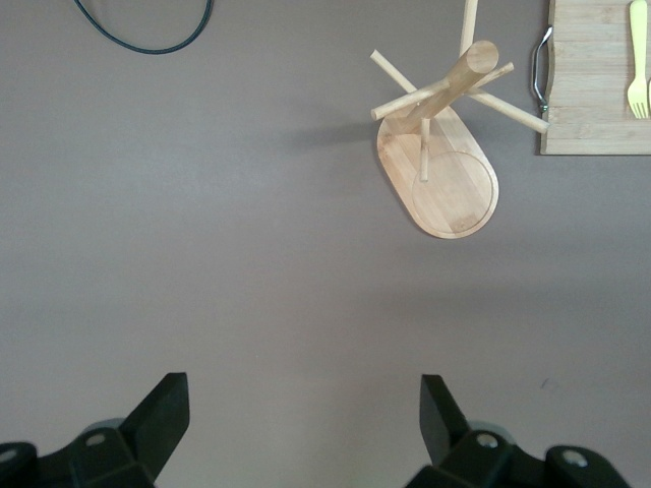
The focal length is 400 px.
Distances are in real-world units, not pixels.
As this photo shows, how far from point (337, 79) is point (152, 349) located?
0.506 meters

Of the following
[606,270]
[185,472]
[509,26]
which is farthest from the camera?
[185,472]

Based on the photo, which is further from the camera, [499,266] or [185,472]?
[185,472]

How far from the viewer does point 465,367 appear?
624mm

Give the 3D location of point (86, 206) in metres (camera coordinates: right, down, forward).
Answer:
(-0.372, -0.064, 0.602)

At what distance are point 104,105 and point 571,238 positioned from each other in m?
0.732

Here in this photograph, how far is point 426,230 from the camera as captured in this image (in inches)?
23.22

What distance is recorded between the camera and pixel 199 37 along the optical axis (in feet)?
1.869

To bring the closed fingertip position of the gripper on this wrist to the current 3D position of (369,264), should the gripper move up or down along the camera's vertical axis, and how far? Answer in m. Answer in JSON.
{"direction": "up", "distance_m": 0.037}

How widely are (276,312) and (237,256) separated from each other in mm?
106

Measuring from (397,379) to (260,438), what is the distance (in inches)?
9.60

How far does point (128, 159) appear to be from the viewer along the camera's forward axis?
592 millimetres

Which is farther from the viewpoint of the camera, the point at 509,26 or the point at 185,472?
the point at 185,472

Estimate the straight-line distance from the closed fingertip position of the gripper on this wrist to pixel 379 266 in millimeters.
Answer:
452

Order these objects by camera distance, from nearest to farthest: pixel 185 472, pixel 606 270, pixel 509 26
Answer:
1. pixel 509 26
2. pixel 606 270
3. pixel 185 472

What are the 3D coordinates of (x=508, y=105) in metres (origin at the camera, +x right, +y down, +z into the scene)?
(0.156, -0.124, 0.341)

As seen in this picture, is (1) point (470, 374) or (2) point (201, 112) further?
(1) point (470, 374)

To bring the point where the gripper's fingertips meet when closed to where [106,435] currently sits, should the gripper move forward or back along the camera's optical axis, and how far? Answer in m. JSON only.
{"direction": "back", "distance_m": 0.057}

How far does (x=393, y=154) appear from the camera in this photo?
1.888 ft

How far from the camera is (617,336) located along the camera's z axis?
614 mm

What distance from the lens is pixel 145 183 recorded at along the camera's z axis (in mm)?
596

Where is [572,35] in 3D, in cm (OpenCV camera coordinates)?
(34.1, -29.9, 54.8)

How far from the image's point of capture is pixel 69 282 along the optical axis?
24.26 inches

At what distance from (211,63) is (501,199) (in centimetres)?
47.7

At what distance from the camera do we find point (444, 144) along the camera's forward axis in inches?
22.58

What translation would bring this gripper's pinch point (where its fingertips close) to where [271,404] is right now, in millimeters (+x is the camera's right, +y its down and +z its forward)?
(-83, 190, 472)

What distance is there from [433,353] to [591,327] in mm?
250
